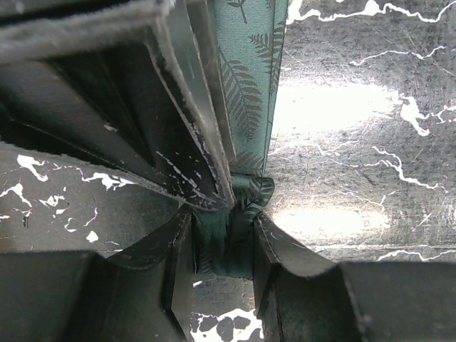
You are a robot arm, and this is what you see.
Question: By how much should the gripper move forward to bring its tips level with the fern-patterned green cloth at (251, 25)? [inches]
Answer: 2.4

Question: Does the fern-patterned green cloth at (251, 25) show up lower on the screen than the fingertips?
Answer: no

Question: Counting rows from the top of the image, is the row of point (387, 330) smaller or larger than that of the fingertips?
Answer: larger

